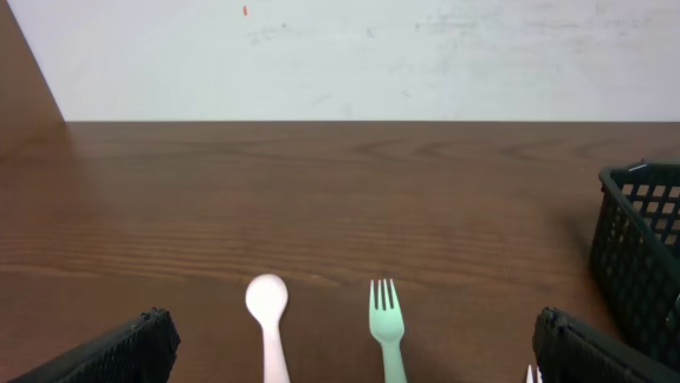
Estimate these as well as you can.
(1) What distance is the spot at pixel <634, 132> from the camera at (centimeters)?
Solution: Roughly 54.4 centimeters
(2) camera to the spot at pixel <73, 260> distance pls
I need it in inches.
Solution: Roughly 14.5 inches
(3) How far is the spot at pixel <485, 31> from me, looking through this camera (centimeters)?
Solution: Roughly 52.1 centimeters
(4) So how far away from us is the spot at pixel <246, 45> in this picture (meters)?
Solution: Roughly 0.560 meters
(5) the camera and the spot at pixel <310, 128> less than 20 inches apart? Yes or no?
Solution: No
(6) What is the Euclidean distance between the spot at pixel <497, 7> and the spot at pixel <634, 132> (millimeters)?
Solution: Roughly 275 millimeters
